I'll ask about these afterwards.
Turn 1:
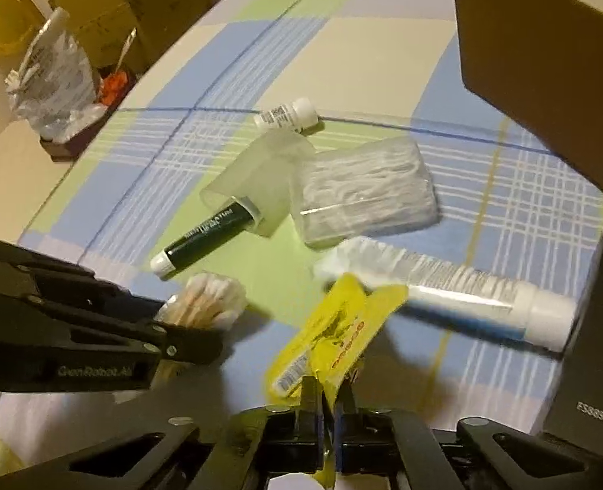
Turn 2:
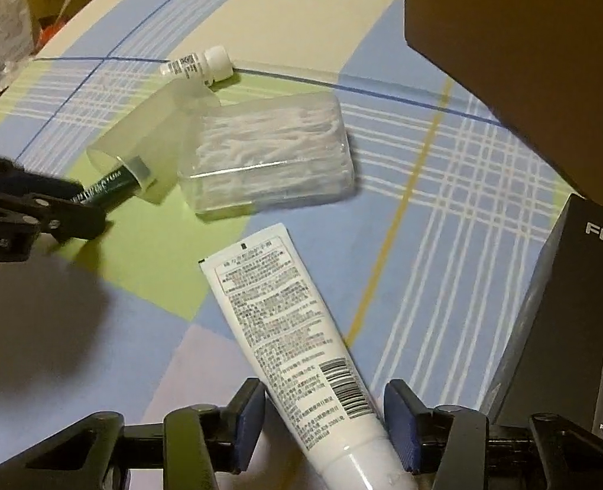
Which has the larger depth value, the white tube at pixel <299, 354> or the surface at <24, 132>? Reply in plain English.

The farther one is the surface at <24, 132>.

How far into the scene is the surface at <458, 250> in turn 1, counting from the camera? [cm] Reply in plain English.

Close to 24.6 centimeters.

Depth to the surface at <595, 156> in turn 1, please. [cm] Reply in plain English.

It's about 22.7 centimeters away.

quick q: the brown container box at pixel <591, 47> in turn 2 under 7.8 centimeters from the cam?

No

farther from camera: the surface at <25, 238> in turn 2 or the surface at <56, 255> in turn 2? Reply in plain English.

The more distant is the surface at <56, 255> in turn 2.

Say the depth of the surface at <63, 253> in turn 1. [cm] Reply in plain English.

About 35.4 centimeters from the camera.

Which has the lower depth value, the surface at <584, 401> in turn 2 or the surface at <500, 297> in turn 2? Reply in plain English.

The surface at <584, 401> in turn 2.

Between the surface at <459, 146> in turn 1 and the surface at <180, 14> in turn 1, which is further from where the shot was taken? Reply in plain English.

Probably the surface at <180, 14> in turn 1.

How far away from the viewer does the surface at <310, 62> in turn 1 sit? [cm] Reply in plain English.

About 40.6 centimeters.

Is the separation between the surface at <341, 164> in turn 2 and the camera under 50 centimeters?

Yes

